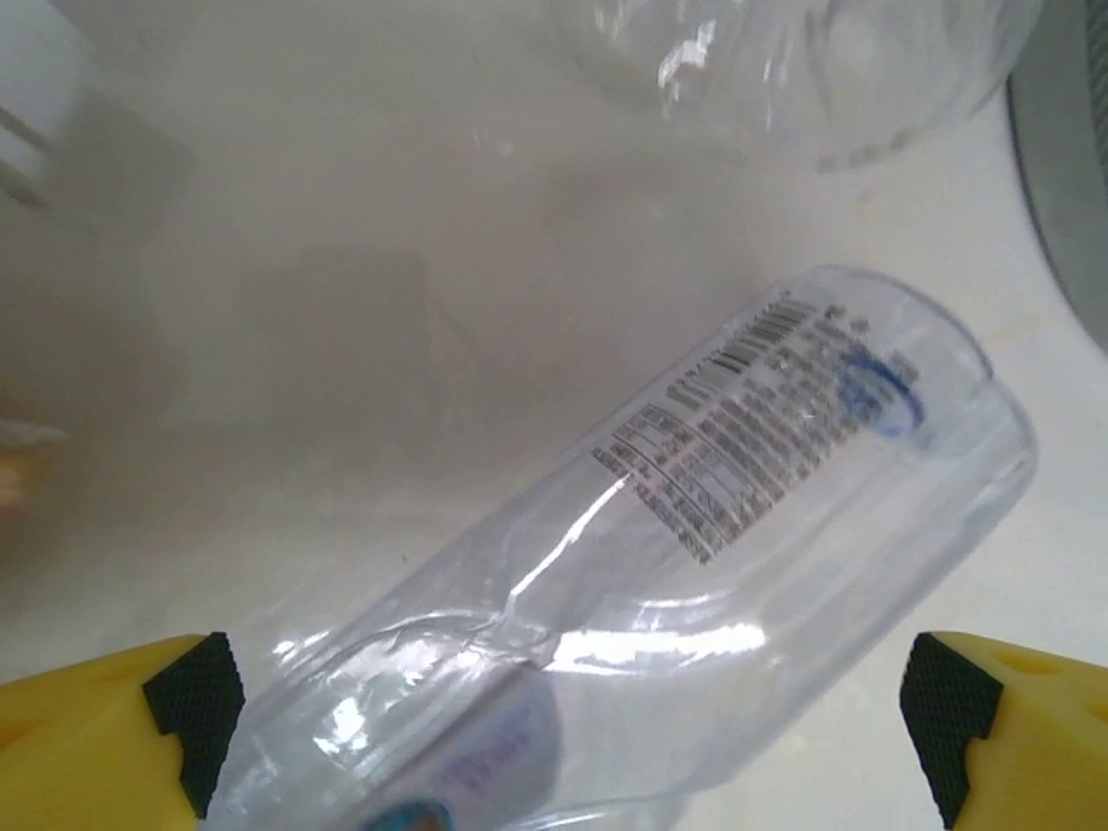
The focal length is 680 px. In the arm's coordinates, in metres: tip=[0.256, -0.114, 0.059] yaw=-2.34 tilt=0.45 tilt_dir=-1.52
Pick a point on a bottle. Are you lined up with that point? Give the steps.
Bottle: at (601, 650)
Spot straight below the gripper: (501, 574)
Gap right in the image ≈ 0.018 m
Gap up in the image ≈ -0.016 m
Image right, in the arm's axes = (cos(yaw), sin(yaw)) = (cos(-2.34), sin(-2.34)) = (-0.696, -0.718)
Image up, in the arm's axes = (-sin(yaw), cos(yaw)) = (0.718, -0.696)
Move = gap right × image right + gap up × image up = 0.018 × (-0.696, -0.718) + (-0.016) × (0.718, -0.696) = (-0.024, -0.002) m
Goal = tip + move = (0.256, -0.114) + (-0.024, -0.002) = (0.232, -0.116) m
Distance to move = √((-0.024)² + (-0.002)²) = 0.024 m
Lined up (within 0.02 m)? 0.024 ≥ 0.02, so no
